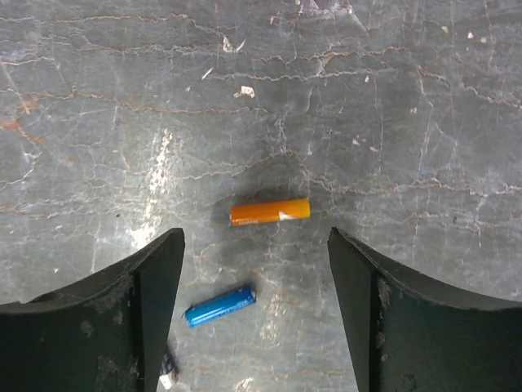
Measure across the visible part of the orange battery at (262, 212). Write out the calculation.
True size ≈ 4.2 cm
Opposite edges: (231, 216), (309, 207)
Size in pixels = √((309 - 231)² + (216 - 207)²) = 79 px
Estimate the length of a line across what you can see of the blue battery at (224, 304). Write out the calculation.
True size ≈ 4.3 cm
Opposite edges: (187, 319), (254, 292)
Size in pixels = √((254 - 187)² + (319 - 292)²) = 72 px
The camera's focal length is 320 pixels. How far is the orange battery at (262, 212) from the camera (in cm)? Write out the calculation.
Distance from the camera = focal length × true size / size in pixels = 320 × 4.2 / 79 = 17.0 cm
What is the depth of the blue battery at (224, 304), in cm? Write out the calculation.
Distance from the camera = focal length × true size / size in pixels = 320 × 4.3 / 72 = 19.1 cm
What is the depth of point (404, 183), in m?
0.175
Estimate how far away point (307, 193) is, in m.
0.178
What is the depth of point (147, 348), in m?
0.100
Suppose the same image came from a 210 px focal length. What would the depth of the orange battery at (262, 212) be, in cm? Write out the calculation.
Distance from the camera = focal length × true size / size in pixels = 210 × 4.2 / 79 = 11.2 cm
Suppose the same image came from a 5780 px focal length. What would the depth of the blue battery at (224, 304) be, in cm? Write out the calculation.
Distance from the camera = focal length × true size / size in pixels = 5780 × 4.3 / 72 = 345.2 cm
